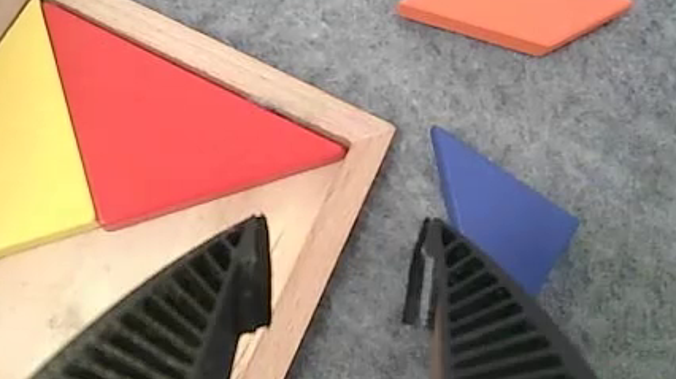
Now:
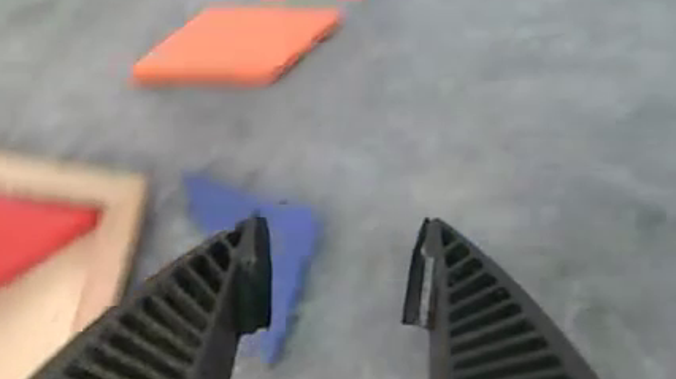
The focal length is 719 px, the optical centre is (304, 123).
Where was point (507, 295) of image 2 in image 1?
on the gripper
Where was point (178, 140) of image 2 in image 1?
[433, 91]
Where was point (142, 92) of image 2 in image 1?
[404, 29]
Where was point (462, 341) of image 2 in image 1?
on the gripper
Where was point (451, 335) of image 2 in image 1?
on the gripper
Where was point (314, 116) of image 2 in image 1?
[582, 106]
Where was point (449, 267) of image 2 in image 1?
on the gripper
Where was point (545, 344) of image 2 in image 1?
on the gripper
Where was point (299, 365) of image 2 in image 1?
hidden
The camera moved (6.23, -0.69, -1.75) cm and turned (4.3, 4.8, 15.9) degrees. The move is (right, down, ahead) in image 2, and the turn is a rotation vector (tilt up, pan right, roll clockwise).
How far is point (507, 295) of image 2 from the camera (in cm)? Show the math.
In image 1: it moves with the camera, so can't triangulate
Estimated depth ≈ 11.0 cm
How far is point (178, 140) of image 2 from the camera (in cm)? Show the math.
In image 1: (433, 91)
Lens distortion: small
Without the rotation = (433, 91) rotated by (-4.3, -4.8, -15.9) degrees = (366, 119)
Parallax in x = 366 - 178 = 188 px
Pixels from centre = 366 - 304 = 62 px
Depth = (focal length × move right - pixels from centre × move ahead) / parallax = (719 × 6.23 - 62 × (-1.75)) / 188 = (4479.37 - (-108.5)) / 188 = 4587.87 / 188 = 24.4 cm
